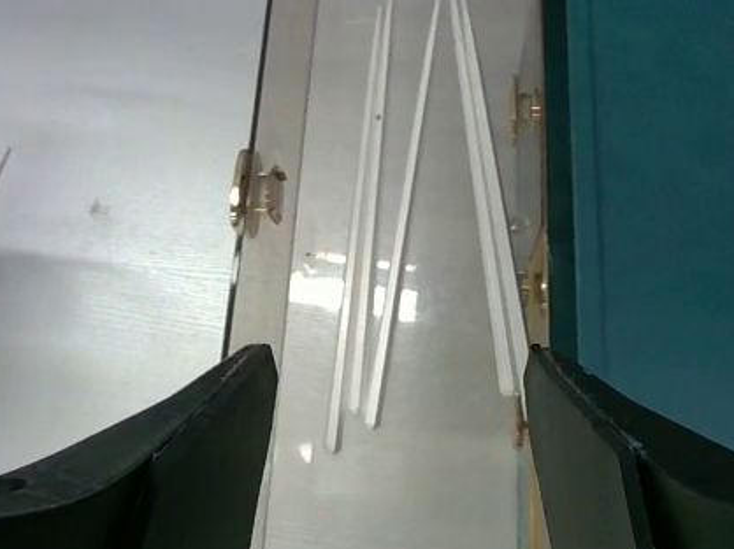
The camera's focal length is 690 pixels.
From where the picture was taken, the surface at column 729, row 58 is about 260 mm away.
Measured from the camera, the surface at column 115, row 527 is 72 mm away.
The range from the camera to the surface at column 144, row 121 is 546 mm.
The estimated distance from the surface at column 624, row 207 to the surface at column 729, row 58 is 77 mm.
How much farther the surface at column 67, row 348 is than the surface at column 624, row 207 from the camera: 254 mm.
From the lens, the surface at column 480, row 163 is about 506 mm away.
